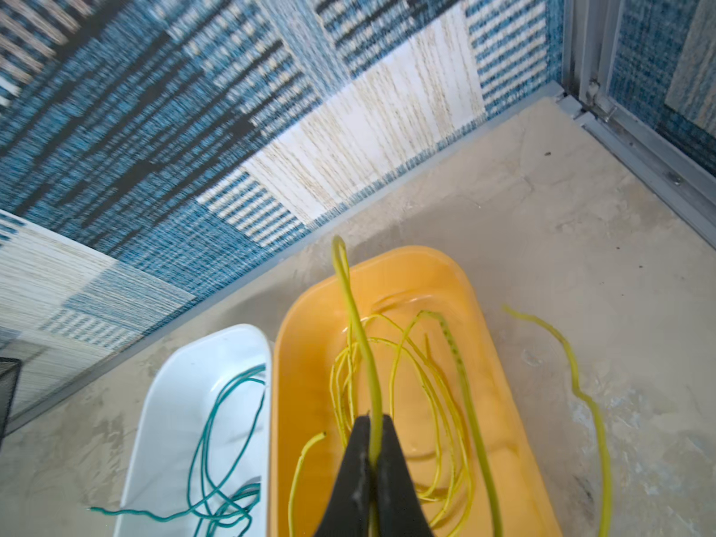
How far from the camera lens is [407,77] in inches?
11.51

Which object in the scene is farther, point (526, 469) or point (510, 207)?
point (510, 207)

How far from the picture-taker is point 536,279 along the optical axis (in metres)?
0.233

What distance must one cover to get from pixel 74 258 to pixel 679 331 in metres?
0.584

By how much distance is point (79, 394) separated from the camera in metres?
0.521

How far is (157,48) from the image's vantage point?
0.243 m

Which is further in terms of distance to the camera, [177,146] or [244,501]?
[177,146]

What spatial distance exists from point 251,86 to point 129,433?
43.4 centimetres

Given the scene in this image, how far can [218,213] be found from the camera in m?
0.373

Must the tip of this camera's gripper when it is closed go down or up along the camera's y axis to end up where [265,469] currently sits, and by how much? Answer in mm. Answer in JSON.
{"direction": "down", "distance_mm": 81}

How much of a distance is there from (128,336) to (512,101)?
0.648 m

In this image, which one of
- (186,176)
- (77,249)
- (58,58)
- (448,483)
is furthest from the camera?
(77,249)

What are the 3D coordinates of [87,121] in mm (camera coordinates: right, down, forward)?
(-234, -120, 274)

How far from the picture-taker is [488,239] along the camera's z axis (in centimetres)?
26.6

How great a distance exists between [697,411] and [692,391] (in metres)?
0.010

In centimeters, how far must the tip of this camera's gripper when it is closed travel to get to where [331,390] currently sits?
17.4

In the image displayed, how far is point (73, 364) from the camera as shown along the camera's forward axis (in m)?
0.546

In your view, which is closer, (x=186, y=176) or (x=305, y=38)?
(x=305, y=38)

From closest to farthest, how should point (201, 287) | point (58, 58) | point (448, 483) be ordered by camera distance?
point (448, 483)
point (58, 58)
point (201, 287)

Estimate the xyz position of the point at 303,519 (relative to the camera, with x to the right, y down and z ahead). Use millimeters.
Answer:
(-37, 160, 209)

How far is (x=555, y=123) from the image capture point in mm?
278

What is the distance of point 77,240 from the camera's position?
36.5cm

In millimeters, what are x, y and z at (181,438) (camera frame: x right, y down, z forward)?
(-181, 164, 323)

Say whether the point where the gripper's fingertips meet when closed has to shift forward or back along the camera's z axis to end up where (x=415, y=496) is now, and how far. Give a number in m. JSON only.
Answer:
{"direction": "back", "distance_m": 0.030}

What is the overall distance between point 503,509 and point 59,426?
2.175ft

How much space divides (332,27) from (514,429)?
0.302 m

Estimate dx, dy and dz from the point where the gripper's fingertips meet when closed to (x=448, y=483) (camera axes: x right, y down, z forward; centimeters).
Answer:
(5.9, 9.0, 11.3)
